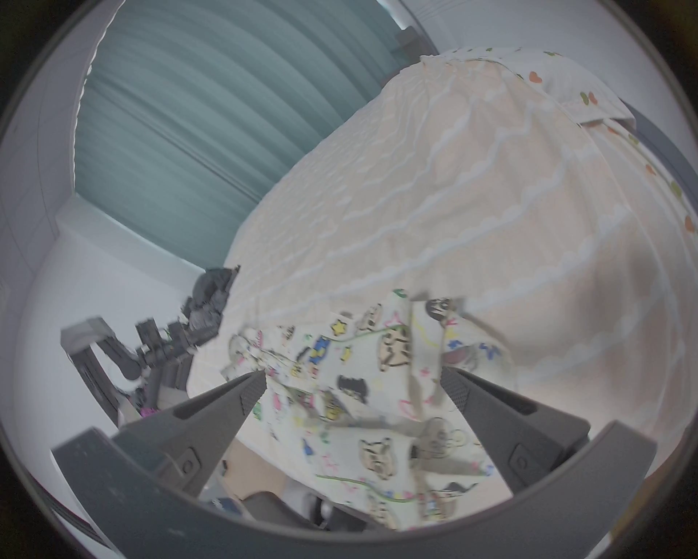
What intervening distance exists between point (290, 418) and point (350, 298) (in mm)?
198

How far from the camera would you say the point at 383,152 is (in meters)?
0.399

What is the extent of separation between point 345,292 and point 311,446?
22.1 cm

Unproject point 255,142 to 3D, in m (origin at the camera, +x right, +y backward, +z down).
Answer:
(-0.728, -1.180, -1.078)

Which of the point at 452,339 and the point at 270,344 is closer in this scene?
the point at 452,339

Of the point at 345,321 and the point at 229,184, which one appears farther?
the point at 229,184

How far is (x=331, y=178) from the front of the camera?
22.53 inches

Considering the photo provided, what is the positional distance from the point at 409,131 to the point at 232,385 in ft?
1.528

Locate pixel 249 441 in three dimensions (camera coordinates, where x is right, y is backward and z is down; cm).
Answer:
(-22.6, -31.6, 36.9)

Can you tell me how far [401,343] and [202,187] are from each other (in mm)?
2090

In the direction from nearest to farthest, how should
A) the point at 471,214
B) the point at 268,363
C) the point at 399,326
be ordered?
the point at 399,326
the point at 471,214
the point at 268,363

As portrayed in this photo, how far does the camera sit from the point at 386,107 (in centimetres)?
43.0

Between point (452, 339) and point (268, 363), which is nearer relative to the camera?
point (452, 339)

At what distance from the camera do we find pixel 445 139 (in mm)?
222

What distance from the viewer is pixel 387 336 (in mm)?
175

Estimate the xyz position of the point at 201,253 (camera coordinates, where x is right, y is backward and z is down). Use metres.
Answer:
(-1.899, -2.042, -0.343)

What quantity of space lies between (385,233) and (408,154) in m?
0.190

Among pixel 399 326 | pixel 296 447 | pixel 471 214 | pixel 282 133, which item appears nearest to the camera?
pixel 399 326

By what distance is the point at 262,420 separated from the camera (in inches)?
10.97

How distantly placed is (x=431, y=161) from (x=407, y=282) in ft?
0.649

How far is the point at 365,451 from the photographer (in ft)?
0.473

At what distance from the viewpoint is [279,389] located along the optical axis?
0.276 m

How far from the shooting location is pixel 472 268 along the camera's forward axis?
0.588ft
